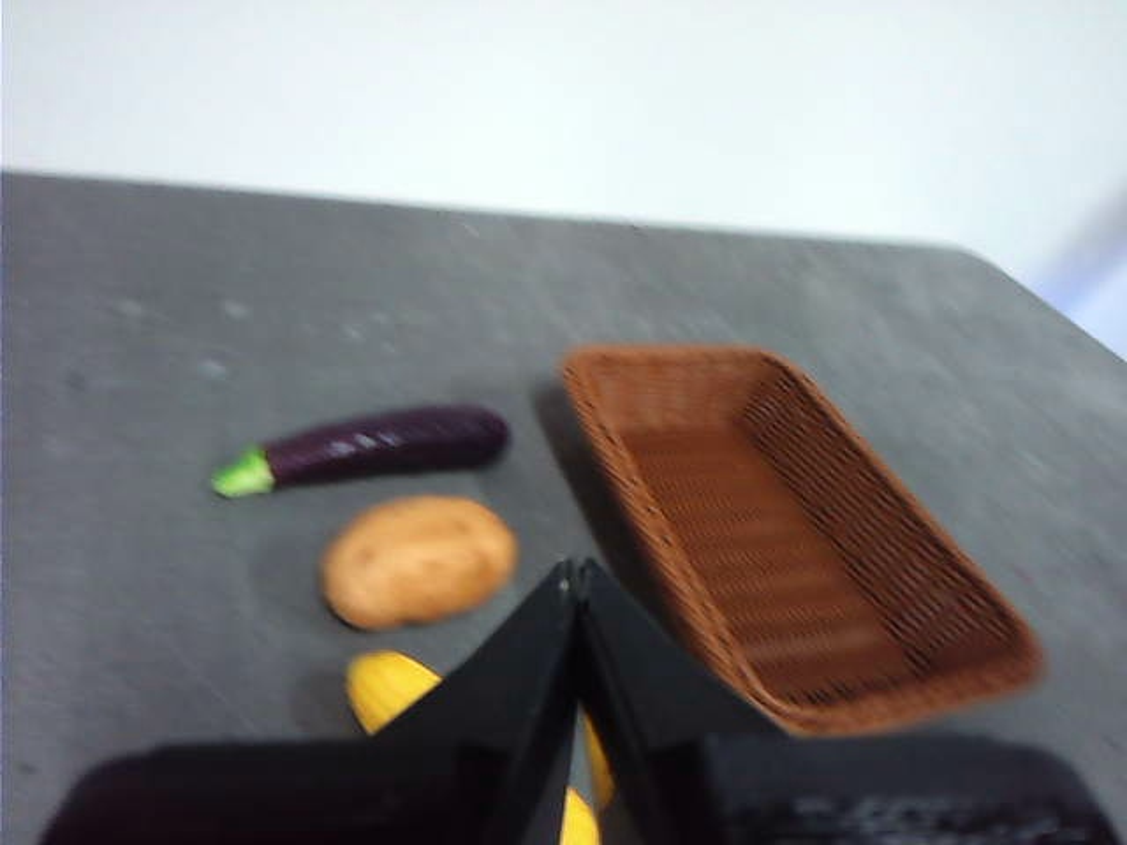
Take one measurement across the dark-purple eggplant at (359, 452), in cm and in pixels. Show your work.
True size ≈ 3.4 cm
Edges: (355, 418), (362, 475)
Size in the image = sqrt((362 - 355)^2 + (475 - 418)^2) = 57 px
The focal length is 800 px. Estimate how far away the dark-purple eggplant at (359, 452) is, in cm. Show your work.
Distance = focal length * true size / size in the image = 800 * 3.4 / 57 = 47.7 cm
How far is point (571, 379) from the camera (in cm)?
50.8
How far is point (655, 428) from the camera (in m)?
0.58
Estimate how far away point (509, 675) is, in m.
0.09
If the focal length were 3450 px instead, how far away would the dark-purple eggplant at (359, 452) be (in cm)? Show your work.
Distance = focal length * true size / size in the image = 3450 * 3.4 / 57 = 205.8 cm
